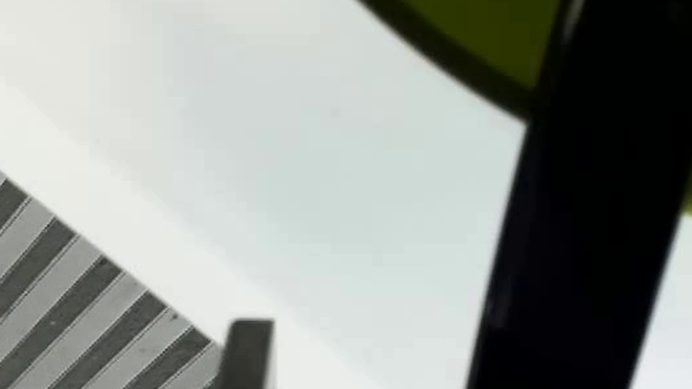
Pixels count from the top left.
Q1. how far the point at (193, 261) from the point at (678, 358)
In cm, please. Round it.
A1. 13 centimetres.

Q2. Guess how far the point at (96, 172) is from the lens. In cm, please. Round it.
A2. 25 centimetres.

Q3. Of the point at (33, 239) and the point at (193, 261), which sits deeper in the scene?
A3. The point at (33, 239).

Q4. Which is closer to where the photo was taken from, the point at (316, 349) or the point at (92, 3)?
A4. The point at (92, 3).

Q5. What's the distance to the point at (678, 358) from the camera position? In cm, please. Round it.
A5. 24 centimetres.

